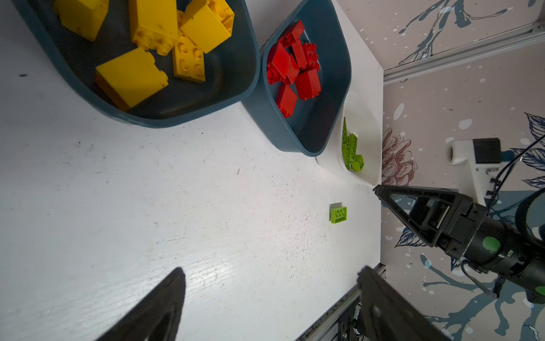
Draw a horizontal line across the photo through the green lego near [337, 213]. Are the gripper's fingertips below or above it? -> Below
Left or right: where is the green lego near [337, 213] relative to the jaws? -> Right
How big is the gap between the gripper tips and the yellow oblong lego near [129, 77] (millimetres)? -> Around 173 mm
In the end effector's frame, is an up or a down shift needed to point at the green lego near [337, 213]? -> Down
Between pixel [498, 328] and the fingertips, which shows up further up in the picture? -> The fingertips
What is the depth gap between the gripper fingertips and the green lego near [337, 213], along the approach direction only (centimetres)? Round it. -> Around 30 cm
